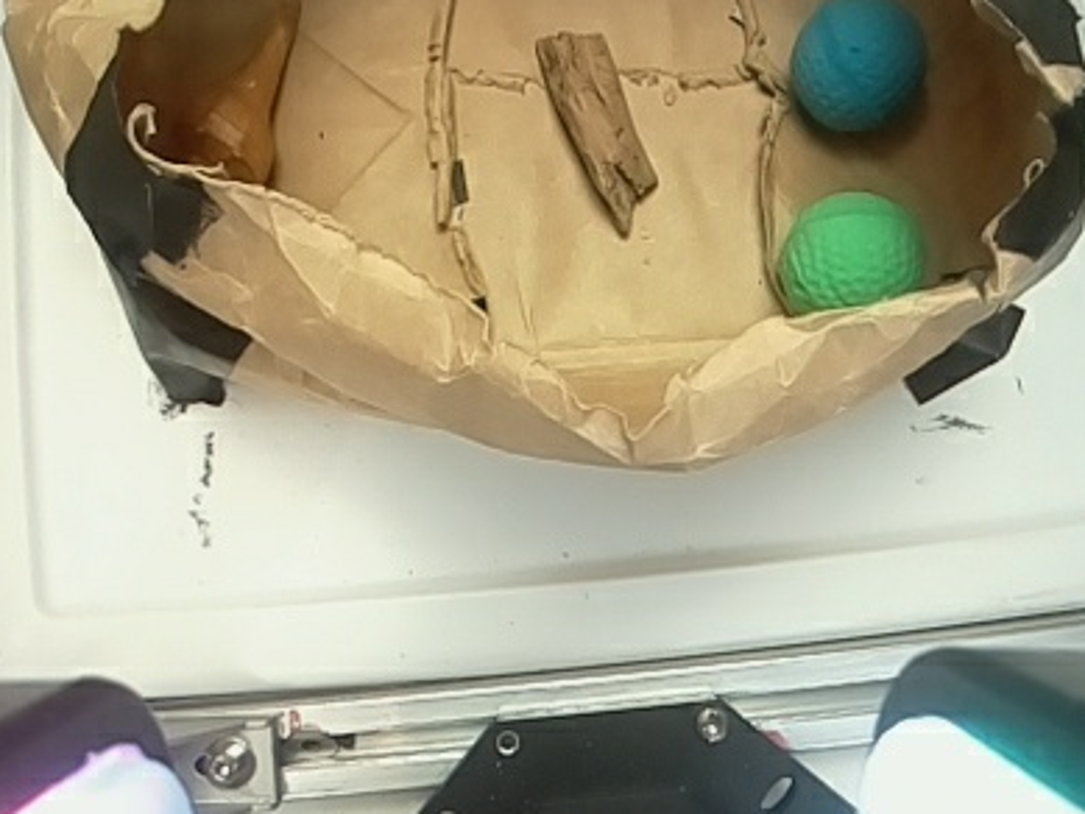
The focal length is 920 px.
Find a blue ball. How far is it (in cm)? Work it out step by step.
Pixel: (857, 65)
Endpoints: (790, 64), (924, 64)
Size in the image = 924 - 790 = 134 px
Real size ≈ 3.9 cm
Distance from the camera = focal length · real size / size in the image = 920 · 3.9 / 134 = 26.8 cm
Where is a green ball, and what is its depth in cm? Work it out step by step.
Pixel: (852, 252)
Endpoints: (780, 261), (920, 238)
Size in the image = √((920 - 780)² + (261 - 238)²) = 142 px
Real size ≈ 3.8 cm
Distance from the camera = focal length · real size / size in the image = 920 · 3.8 / 142 = 24.6 cm
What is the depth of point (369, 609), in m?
0.289
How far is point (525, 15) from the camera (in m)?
0.309
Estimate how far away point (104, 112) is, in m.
0.175
